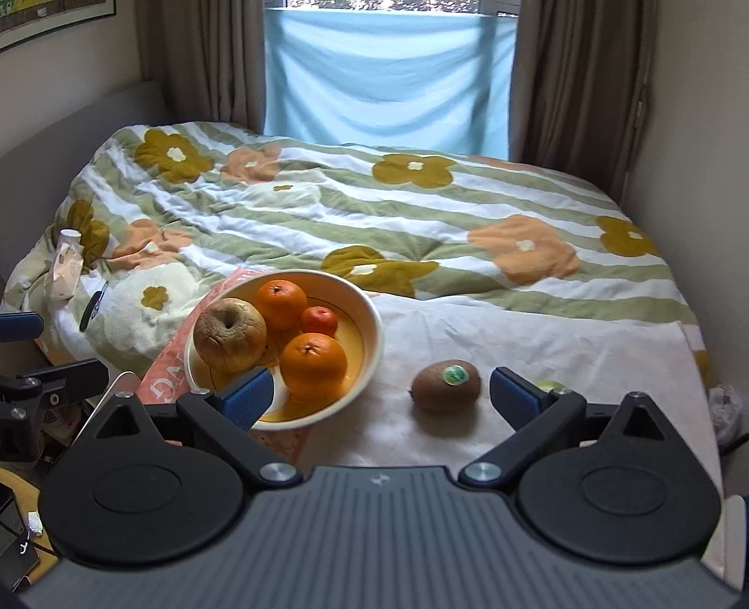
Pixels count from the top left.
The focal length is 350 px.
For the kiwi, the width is 6.1 cm.
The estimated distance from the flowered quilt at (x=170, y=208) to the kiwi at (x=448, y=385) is 100.2 cm.
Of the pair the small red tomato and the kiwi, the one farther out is the small red tomato.
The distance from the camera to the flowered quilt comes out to 92.1 cm.
